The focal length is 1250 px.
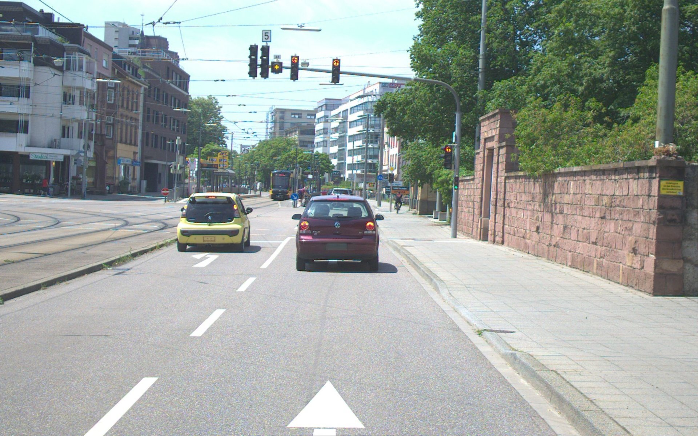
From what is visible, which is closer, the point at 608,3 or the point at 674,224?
the point at 674,224

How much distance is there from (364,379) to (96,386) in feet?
6.96

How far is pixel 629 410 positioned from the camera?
8.17 meters

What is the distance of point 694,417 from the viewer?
7.95 m

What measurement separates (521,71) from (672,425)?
156ft

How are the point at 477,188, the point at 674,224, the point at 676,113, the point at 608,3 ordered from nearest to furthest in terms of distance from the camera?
1. the point at 674,224
2. the point at 676,113
3. the point at 608,3
4. the point at 477,188

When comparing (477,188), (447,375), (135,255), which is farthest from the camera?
(477,188)

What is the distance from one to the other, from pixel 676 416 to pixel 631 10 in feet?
105

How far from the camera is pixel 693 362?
1054cm

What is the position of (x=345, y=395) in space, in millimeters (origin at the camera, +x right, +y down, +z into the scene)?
(-6, 1350, 9276)

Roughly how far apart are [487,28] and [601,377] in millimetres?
45973

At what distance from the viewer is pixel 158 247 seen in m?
29.5

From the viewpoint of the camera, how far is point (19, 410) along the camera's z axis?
8.55 metres

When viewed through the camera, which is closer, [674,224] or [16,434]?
[16,434]

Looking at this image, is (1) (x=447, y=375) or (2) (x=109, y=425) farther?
(1) (x=447, y=375)

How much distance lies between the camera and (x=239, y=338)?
42.0ft

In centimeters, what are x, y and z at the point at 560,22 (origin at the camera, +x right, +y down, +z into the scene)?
(868, -769, 5045)

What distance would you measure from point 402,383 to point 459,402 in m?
0.90

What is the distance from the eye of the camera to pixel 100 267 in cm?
2279

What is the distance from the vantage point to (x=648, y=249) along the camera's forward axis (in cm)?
1887

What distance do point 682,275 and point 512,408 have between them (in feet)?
32.2

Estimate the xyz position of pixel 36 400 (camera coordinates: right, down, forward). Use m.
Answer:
(-2.22, 1.33, 8.93)

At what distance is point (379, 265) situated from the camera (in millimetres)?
24945
